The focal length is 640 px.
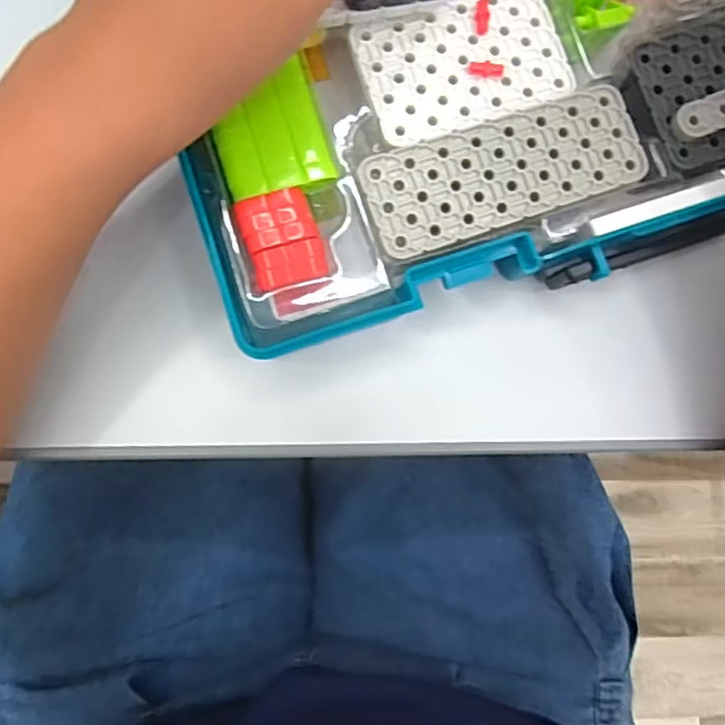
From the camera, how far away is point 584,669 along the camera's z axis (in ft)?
1.20

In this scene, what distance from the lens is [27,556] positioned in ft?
1.26

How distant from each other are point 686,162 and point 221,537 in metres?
0.31

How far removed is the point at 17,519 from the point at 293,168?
0.31 m

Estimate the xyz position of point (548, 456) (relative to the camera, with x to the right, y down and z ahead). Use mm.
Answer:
(118, 59, 408)

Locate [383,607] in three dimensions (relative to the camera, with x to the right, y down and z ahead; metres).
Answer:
(0.013, 0.143, 0.383)

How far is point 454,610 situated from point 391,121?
0.27 m

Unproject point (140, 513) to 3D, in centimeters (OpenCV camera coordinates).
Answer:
(-12.6, 8.5, 37.0)

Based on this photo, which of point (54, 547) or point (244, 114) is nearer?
point (244, 114)

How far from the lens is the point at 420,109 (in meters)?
0.23

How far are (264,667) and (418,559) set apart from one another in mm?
104

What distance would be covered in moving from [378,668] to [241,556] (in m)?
0.10

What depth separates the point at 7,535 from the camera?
1.340 ft

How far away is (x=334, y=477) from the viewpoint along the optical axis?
41.9 centimetres

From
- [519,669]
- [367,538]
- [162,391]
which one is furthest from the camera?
[367,538]

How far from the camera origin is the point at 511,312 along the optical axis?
0.26m

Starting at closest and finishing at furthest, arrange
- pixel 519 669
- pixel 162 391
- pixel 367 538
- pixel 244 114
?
pixel 244 114
pixel 162 391
pixel 519 669
pixel 367 538

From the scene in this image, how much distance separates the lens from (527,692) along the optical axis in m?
0.36

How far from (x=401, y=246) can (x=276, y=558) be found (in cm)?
26.0

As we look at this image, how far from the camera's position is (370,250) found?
8.70 inches

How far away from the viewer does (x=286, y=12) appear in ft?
0.54

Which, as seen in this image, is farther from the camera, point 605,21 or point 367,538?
point 367,538

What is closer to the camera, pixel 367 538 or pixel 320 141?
pixel 320 141
